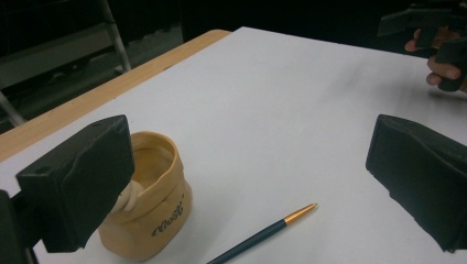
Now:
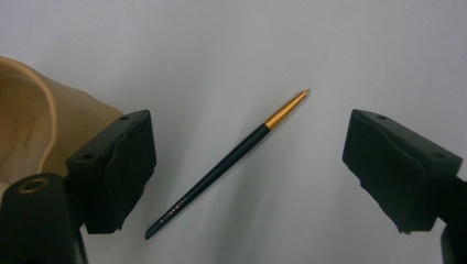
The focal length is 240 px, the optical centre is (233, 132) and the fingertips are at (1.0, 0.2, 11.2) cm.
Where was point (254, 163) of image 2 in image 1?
[272, 249]
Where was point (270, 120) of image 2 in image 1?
[287, 217]
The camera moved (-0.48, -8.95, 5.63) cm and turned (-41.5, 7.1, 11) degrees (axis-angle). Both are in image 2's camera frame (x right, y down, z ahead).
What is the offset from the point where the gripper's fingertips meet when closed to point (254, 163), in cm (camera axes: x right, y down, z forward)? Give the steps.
Match in image 1: (272, 249)
Lens distortion: small
With the camera's turn undone = (272, 249) rotated by (41.5, -7.1, -11) degrees = (243, 60)
Parallax in y = 60 − 163 = -103 px
Pixels from centre = 60 − 132 = -72 px
Depth = (focal length × move down − pixels from centre × move ahead) / parallax = (240 × (-8.95) − (-72) × 5.63) / (-103) = (-2148 − (-405.36)) / (-103) = -1742.64 / (-103) = 16.9 cm
Right of the camera = (x − centre x) × depth / focal length = (254 − 233) × 16.9 / 240 = 1.5 cm
Down from the camera = (y − centre y) × depth / focal length = (163 − 132) × 16.9 / 240 = 2.2 cm
From the fingertips = (right, down, depth) − fingertips = (1.5, 2.2, 16.9) − (1.0, 0.2, 11.2) = (0.5, 2.0, 5.7) cm
Between the fingers? no
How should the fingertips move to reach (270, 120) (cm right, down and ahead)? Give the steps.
Match in image 1: (287, 217)
Lens distortion: small
With the camera's turn undone = (287, 217) rotated by (41.5, -7.1, -11) degrees = (254, 27)
Parallax in y = 27 − 120 = -93 px
Pixels from centre = 27 − 132 = -105 px
Depth = (focal length × move down − pixels from centre × move ahead) / parallax = (240 × (-8.95) − (-105) × 5.63) / (-93) = (-2148 − (-591.15)) / (-93) = -1556.85 / (-93) = 16.7 cm
Right of the camera = (x − centre x) × depth / focal length = (270 − 233) × 16.7 / 240 = 2.6 cm
Down from the camera = (y − centre y) × depth / focal length = (120 − 132) × 16.7 / 240 = -0.8 cm
From the fingertips = (right, down, depth) − fingertips = (2.6, -0.8, 16.7) − (1.0, 0.2, 11.2) = (1.6, -1.0, 5.5) cm
Between the fingers? no
